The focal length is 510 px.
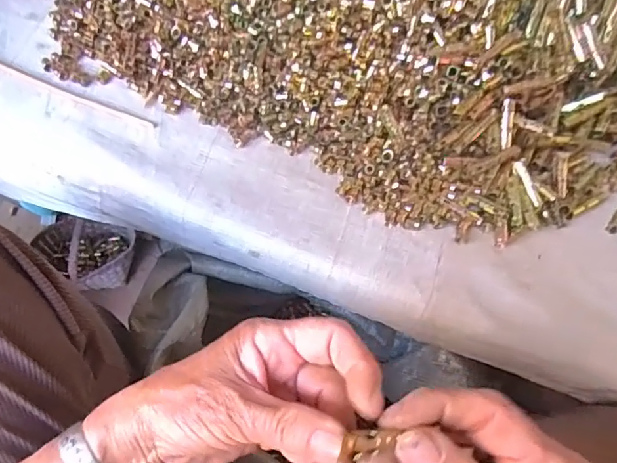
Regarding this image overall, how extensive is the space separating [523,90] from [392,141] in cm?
11.4

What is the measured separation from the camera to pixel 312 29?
48.3cm

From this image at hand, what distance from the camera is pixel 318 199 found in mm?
450

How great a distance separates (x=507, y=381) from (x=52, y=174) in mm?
587

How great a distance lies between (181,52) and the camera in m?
0.47

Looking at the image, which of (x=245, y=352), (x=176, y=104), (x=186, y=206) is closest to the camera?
(x=245, y=352)

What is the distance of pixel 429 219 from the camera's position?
453mm

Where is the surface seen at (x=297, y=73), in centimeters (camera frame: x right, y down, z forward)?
(-1.5, -13.4, 47.6)

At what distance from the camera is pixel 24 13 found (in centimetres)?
49.6

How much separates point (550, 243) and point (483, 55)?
169 mm

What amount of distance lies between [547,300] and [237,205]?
0.836ft

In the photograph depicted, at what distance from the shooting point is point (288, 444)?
215 millimetres

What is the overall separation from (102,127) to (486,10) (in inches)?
13.28

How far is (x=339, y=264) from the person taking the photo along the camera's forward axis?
42.3 centimetres

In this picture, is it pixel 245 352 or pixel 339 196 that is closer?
pixel 245 352

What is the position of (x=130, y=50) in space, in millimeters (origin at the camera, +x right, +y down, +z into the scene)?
(-168, -165, 478)

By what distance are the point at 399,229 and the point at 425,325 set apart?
8.1cm

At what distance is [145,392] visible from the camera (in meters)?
0.24

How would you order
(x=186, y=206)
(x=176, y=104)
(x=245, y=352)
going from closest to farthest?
(x=245, y=352)
(x=186, y=206)
(x=176, y=104)

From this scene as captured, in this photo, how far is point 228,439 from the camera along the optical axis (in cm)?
22.7

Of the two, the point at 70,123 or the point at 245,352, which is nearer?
the point at 245,352

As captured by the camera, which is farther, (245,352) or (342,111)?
(342,111)

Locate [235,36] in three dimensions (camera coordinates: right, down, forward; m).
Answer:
(-0.070, -0.170, 0.481)
